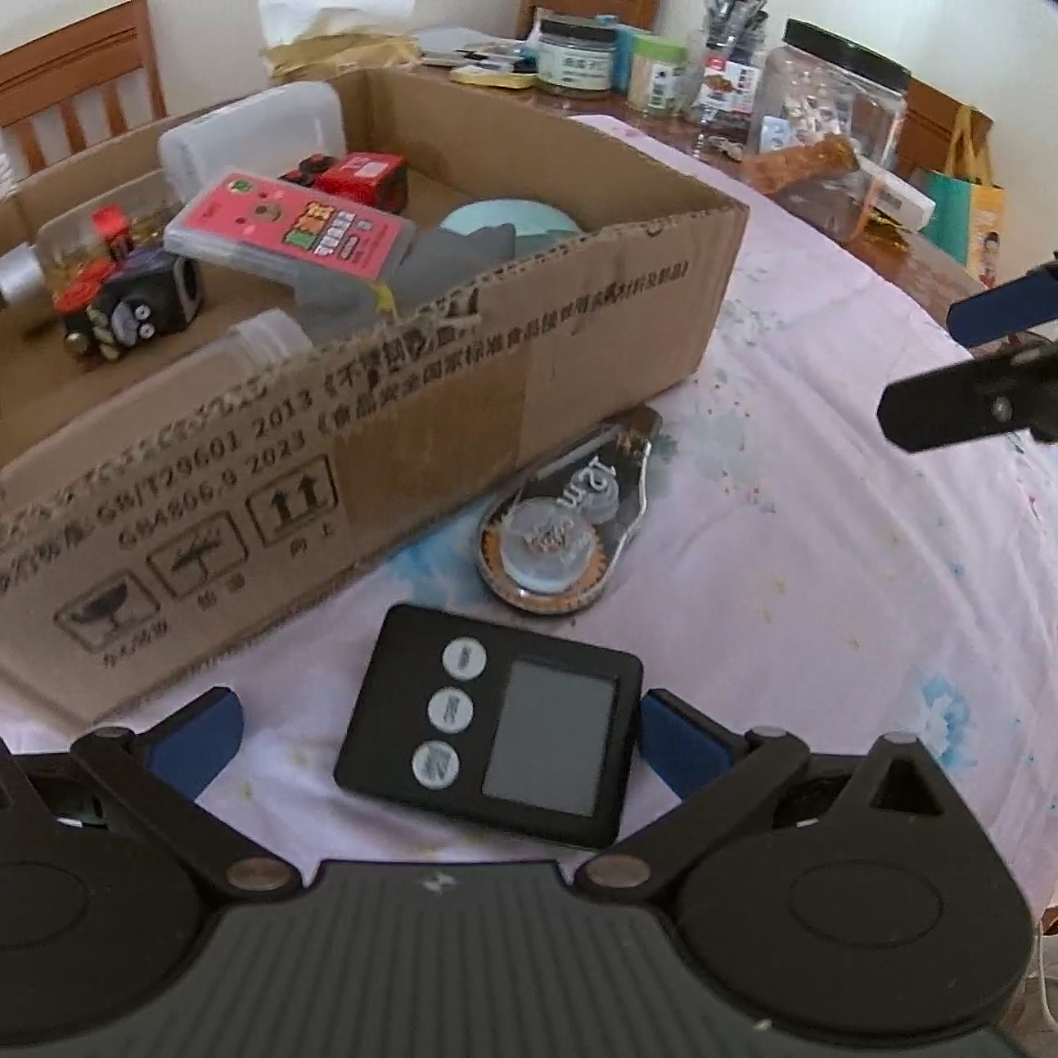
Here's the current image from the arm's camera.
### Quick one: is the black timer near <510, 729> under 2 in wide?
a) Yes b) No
b

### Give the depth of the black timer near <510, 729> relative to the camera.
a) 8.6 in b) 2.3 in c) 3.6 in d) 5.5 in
d

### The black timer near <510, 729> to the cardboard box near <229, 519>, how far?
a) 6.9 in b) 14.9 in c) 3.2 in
c

